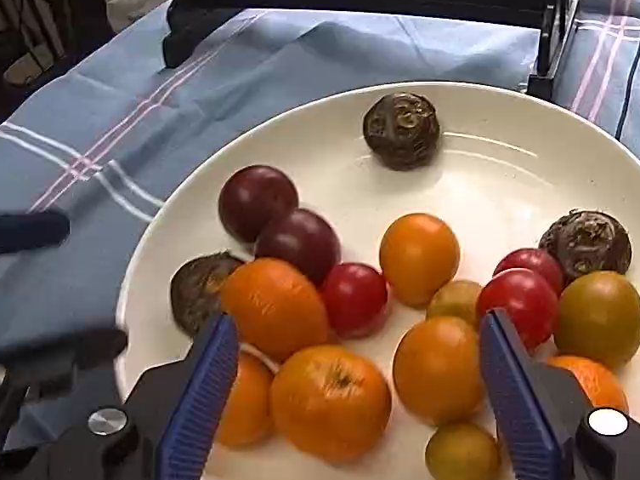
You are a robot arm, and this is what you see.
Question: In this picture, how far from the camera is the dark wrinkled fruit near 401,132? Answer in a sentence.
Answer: Looking through the camera, the dark wrinkled fruit near 401,132 is about 28.3 cm away.

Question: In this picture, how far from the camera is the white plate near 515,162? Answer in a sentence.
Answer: Looking through the camera, the white plate near 515,162 is about 27.4 cm away.

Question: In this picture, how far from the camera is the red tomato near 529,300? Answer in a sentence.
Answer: Looking through the camera, the red tomato near 529,300 is about 17.4 cm away.

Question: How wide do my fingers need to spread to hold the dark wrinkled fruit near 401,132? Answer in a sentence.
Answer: Side to side, the width of the dark wrinkled fruit near 401,132 is about 4.2 cm.

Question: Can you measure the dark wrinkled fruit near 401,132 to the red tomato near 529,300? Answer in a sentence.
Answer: The vector from the dark wrinkled fruit near 401,132 to the red tomato near 529,300 has a length of 13.4 cm.

